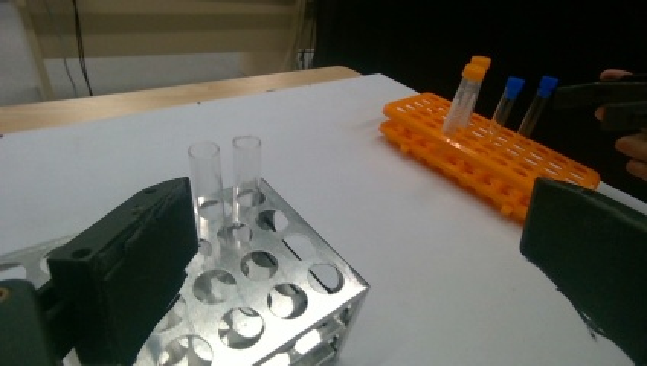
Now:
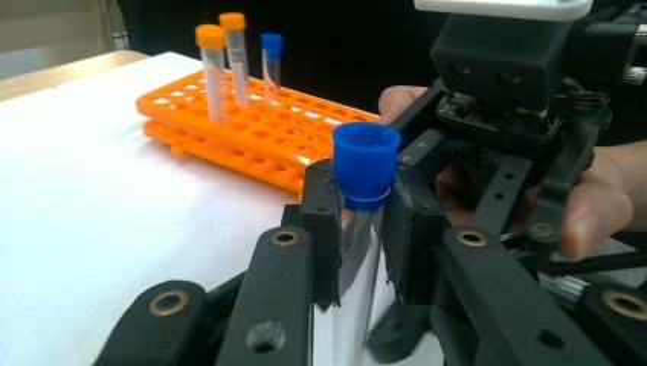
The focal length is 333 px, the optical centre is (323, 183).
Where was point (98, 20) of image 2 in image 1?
[292, 37]
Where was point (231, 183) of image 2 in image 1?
[440, 183]
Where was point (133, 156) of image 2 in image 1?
[368, 144]
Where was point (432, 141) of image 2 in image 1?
out of view
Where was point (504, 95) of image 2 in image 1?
out of view
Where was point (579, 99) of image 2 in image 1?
moved
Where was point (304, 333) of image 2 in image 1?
on the gripper
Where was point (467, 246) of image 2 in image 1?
on the gripper
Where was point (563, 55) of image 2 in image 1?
out of view
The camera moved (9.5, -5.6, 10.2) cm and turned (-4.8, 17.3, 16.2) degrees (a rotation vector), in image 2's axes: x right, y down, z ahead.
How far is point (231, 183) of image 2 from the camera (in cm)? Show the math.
In image 1: (440, 183)
Lens distortion: small
Without the rotation = (440, 183) rotated by (4.8, -17.3, -16.2) degrees = (328, 139)
Shift in x = 328 − 231 = 97 px
Pixels from centre = 328 − 323 = 5 px
Depth = (focal length × move right − pixels from centre × move ahead) ÷ shift = (333 × 9.5 − 5 × 10.2) ÷ 97 = (3163.5 − 51) ÷ 97 = 3112.5 ÷ 97 = 32.1 cm
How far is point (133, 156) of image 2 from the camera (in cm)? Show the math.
In image 1: (368, 144)
Lens distortion: small
Without the rotation = (368, 144) rotated by (4.8, -17.3, -16.2) degrees = (251, 118)
Shift in x = 251 − 133 = 118 px
Pixels from centre = 251 − 323 = -72 px
Depth = (focal length × move right − pixels from centre × move ahead) ÷ shift = (333 × 9.5 − (-72) × 10.2) ÷ 118 = (3163.5 − (-734.4)) ÷ 118 = 3897.9 ÷ 118 = 33.0 cm
